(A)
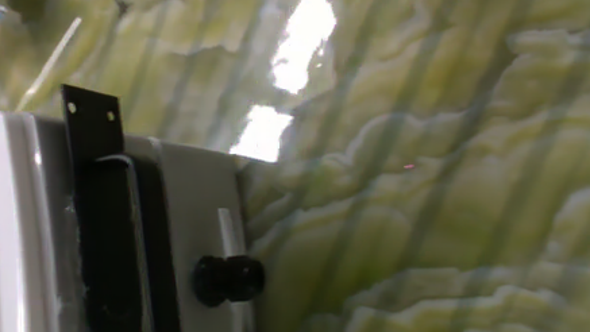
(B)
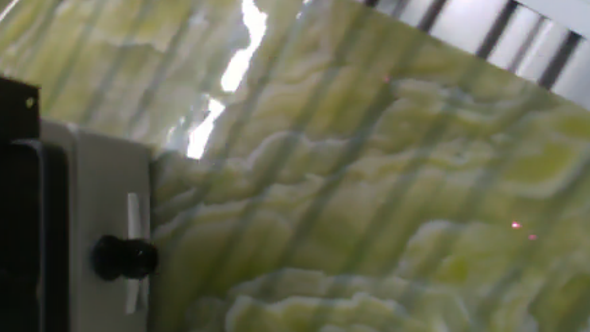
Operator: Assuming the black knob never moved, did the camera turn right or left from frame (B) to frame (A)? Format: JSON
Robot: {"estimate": "left"}
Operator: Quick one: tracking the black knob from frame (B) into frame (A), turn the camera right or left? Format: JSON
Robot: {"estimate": "right"}
